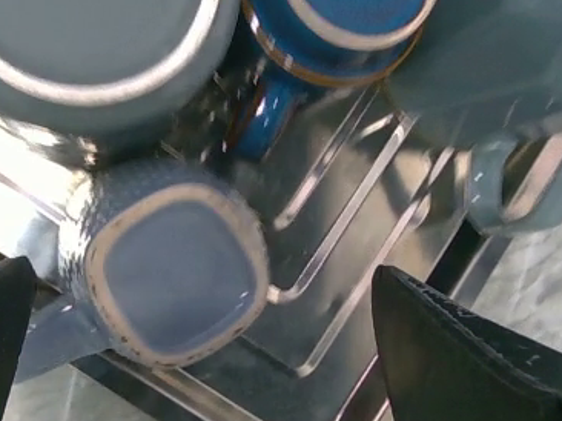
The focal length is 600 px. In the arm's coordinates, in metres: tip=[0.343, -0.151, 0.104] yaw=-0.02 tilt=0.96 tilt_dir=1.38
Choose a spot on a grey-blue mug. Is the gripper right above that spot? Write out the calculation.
Grey-blue mug: at (161, 281)
Going straight down, the gripper lands at: (198, 276)
Gap right in the picture ≈ -0.009 m
Gap up in the picture ≈ -0.002 m
Picture right, in the arm's axes = (cos(yaw), sin(yaw)) = (cos(-0.02), sin(-0.02)) = (1.000, -0.020)
Picture up, in the arm's axes = (-sin(yaw), cos(yaw)) = (0.020, 1.000)
Move = gap right × picture right + gap up × picture up = -0.009 × (1.000, -0.020) + (-0.002) × (0.020, 1.000) = (-0.009, -0.002) m
New position = tip + move = (0.343, -0.151) + (-0.009, -0.002) = (0.334, -0.153) m
Distance to move = √((-0.009)² + (-0.002)²) = 0.009 m
Lined up (within 0.02 m)? 0.009 < 0.02, so yes
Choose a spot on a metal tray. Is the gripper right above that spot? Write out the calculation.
Metal tray: at (350, 197)
Going straight down, the gripper lands at: (198, 276)
Gap right in the picture ≈ 0.082 m
Gap up in the picture ≈ 0.028 m
Picture right, in the arm's axes = (cos(yaw), sin(yaw)) = (cos(-0.02), sin(-0.02)) = (1.000, -0.020)
Picture up, in the arm's axes = (-sin(yaw), cos(yaw)) = (0.020, 1.000)
Move = gap right × picture right + gap up × picture up = 0.082 × (1.000, -0.020) + 0.028 × (0.020, 1.000) = (0.083, 0.026) m
New position = tip + move = (0.343, -0.151) + (0.083, 0.026) = (0.426, -0.125) m
Distance to move = √(0.083² + 0.026²) = 0.087 m
Lined up (within 0.02 m)? 0.087 ≥ 0.02, so no
